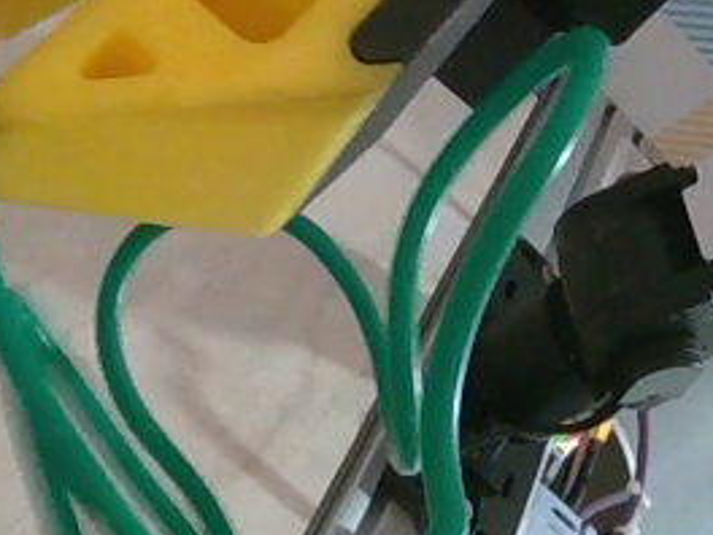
The surface at 147,66 further away than the surface at 565,412? no
Between the surface at 168,55 and the surface at 449,109, what's closest to the camera? the surface at 168,55
I want to know how far the surface at 449,109 is from the surface at 168,55. approx. 558 millimeters
Which lies at a shorter distance from the camera: the surface at 222,12 or the surface at 603,101? the surface at 222,12
How far is the surface at 603,101 located from the surface at 241,368? approx. 429 millimeters
Is the surface at 241,368 less than 300 millimeters from the camera? no
What is the Euclidean distance between the surface at 565,412 and the surface at 147,66? approx. 424 millimeters
